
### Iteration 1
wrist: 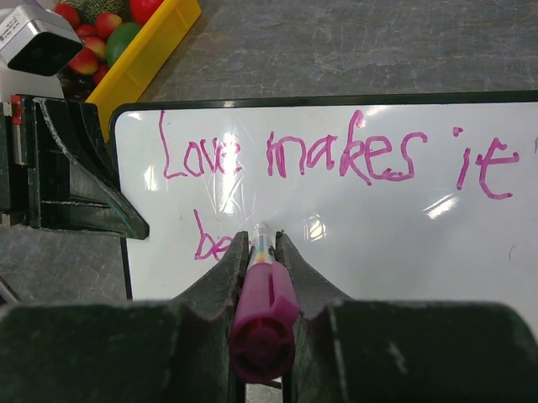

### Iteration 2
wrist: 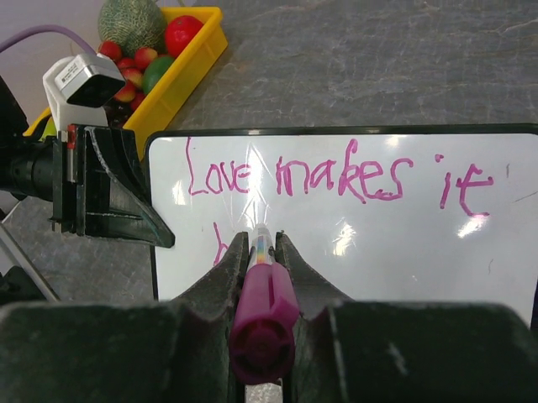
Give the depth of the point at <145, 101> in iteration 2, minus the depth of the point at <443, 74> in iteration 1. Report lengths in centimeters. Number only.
13.4
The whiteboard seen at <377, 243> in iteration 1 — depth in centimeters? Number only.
19.8
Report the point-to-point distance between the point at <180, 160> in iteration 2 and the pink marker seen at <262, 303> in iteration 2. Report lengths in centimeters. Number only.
22.5
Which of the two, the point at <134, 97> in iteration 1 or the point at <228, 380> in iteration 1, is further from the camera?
point at <134, 97> in iteration 1
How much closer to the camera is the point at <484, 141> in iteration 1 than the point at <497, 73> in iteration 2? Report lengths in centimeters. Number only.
19.4
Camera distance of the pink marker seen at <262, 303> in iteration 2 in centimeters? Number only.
7.5
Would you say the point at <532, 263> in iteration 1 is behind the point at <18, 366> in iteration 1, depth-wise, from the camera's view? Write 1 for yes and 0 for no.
1
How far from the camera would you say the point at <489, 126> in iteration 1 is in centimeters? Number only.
16.7
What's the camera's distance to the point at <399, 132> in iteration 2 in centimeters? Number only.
20.6
